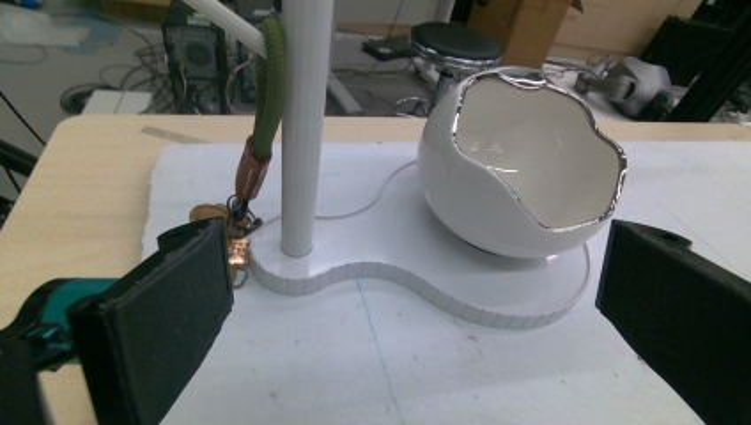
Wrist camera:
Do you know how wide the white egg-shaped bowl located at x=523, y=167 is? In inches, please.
4.9 in
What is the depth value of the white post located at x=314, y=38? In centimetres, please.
15.5 cm
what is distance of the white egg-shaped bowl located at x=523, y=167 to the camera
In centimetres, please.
30.1 cm
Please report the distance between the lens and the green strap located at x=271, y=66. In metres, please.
0.159 m
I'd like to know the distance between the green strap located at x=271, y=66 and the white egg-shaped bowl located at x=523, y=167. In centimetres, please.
21.4 cm
